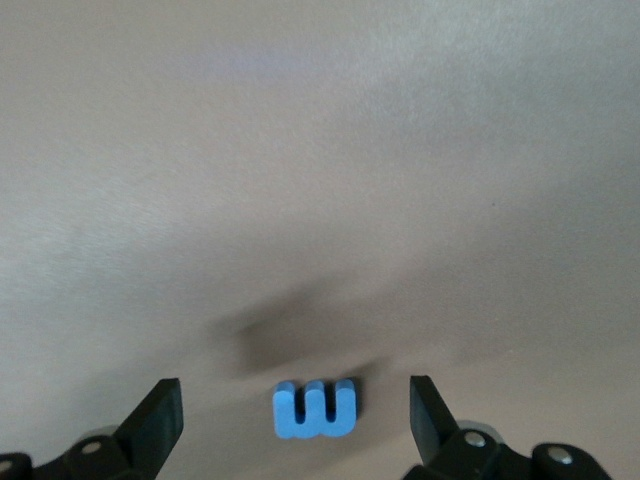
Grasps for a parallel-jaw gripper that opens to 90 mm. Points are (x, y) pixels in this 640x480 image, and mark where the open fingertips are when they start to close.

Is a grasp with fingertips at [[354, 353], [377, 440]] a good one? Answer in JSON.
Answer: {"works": false, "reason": "slips"}

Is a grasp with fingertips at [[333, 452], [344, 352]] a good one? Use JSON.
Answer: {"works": true}

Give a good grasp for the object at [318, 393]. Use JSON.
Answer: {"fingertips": [[314, 359], [316, 448]]}

